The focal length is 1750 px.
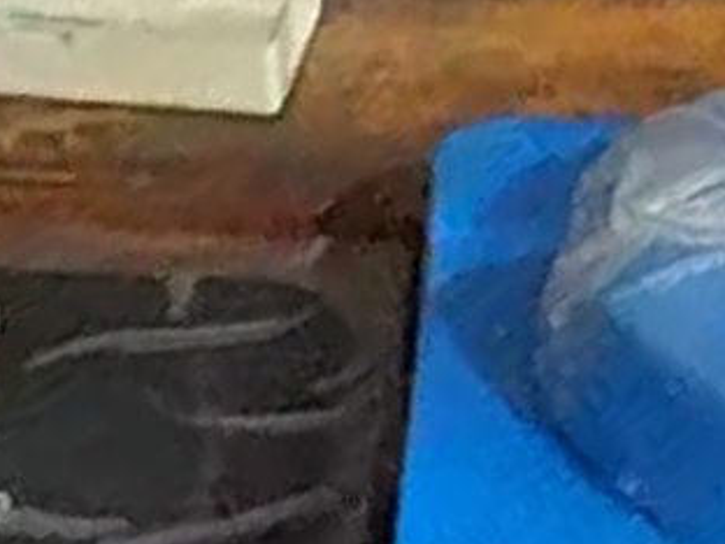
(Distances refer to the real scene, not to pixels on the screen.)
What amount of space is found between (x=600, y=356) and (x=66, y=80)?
0.298m

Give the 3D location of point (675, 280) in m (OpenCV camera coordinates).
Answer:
(0.071, 0.002, 0.394)

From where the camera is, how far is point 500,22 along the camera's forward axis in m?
0.709

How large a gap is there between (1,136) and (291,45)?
109 mm

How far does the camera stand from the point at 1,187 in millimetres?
613

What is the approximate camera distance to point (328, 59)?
683 millimetres

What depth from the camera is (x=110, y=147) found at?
2.059 ft

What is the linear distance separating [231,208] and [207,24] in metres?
0.072

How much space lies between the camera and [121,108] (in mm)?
641

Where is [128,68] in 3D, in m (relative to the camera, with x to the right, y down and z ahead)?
(-0.083, -0.073, 0.641)

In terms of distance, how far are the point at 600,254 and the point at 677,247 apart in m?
0.018

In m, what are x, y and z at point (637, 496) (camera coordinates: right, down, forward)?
(0.065, 0.053, 0.412)

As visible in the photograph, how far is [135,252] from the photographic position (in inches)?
23.36

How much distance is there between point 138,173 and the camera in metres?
0.618

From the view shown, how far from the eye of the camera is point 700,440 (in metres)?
0.392

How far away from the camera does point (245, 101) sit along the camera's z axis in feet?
2.085
